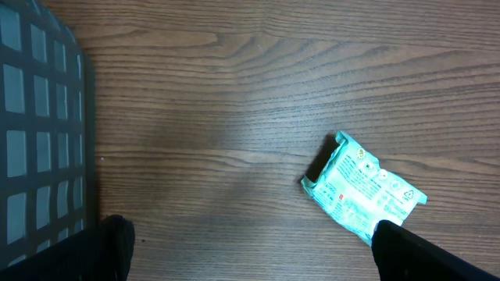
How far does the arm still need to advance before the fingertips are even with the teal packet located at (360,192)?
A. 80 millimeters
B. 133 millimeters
B.

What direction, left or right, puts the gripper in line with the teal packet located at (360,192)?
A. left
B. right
B.

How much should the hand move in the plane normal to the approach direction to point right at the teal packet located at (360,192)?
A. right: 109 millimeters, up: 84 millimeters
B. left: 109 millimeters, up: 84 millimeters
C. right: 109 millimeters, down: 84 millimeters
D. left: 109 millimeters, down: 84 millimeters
C.

